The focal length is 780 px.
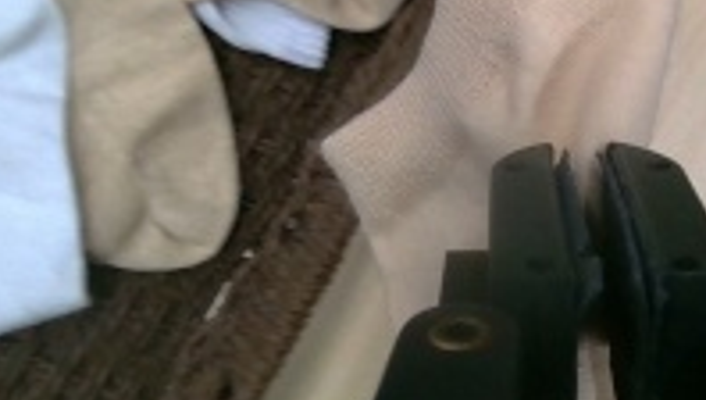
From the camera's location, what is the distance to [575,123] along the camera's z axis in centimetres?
12.4

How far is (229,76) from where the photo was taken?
295 millimetres

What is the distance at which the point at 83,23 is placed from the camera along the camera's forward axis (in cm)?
27.8

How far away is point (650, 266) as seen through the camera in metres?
0.08

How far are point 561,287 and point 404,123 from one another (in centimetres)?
7.5

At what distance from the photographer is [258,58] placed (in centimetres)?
29.6

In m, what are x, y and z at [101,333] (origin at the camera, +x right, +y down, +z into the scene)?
(-0.083, 0.045, 0.288)

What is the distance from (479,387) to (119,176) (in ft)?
0.77

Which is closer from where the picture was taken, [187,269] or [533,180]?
[533,180]

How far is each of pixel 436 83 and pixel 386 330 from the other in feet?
0.58

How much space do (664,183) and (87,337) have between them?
238mm

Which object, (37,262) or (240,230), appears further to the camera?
(240,230)

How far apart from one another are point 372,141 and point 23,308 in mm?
163

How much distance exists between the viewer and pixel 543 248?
82 mm

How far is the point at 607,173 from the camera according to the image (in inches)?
4.07

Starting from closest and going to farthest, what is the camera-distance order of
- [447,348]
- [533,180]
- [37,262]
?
1. [447,348]
2. [533,180]
3. [37,262]

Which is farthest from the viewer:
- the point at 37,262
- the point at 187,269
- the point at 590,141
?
the point at 187,269

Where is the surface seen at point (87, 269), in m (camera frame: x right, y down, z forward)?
(-0.088, 0.023, 0.288)

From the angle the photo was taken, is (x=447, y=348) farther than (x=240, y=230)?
No

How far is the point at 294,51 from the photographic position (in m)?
0.29

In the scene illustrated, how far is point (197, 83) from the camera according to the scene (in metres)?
0.29

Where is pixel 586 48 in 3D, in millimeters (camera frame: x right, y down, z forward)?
(39, -25, 124)
